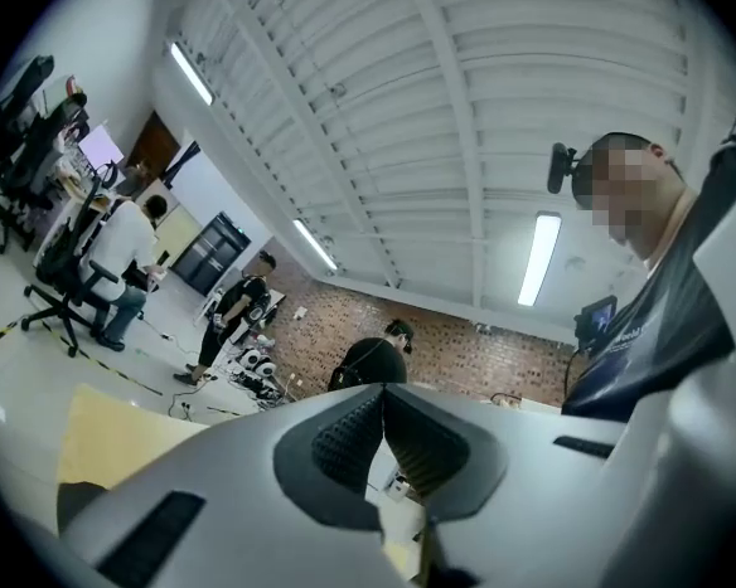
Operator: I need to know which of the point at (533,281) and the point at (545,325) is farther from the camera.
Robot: The point at (545,325)
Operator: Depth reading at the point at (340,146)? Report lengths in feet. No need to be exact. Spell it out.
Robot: Six feet
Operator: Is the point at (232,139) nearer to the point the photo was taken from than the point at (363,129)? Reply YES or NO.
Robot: NO
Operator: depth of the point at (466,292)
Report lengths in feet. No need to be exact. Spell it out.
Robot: Nine feet
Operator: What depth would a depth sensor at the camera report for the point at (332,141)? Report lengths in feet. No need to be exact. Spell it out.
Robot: Six feet
